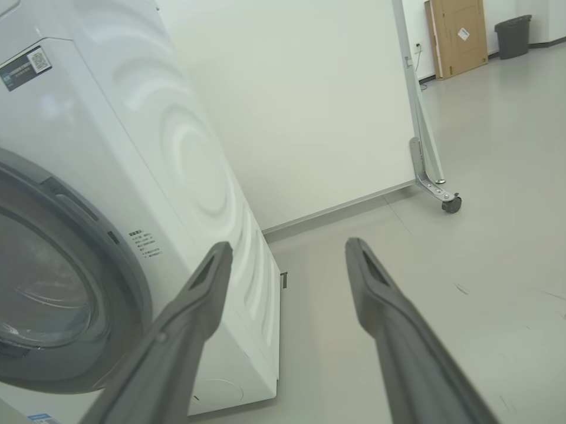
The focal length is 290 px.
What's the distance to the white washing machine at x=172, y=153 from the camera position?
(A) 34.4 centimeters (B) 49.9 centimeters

B

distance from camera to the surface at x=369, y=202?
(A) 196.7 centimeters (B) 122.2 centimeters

B

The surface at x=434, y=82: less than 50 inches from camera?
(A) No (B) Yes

A

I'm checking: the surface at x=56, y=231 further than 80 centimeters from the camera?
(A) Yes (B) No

B

